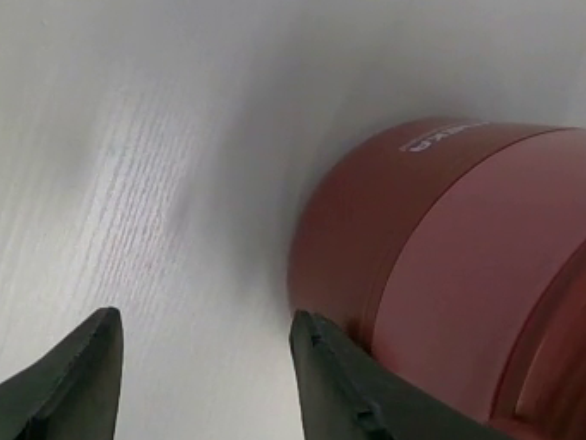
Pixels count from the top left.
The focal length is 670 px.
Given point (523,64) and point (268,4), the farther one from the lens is point (523,64).
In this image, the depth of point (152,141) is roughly 28 centimetres.
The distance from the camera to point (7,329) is 28 centimetres.
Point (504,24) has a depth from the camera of 34 centimetres.
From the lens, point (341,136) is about 32 centimetres away.
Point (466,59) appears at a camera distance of 33 centimetres.
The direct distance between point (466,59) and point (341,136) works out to 7 centimetres.
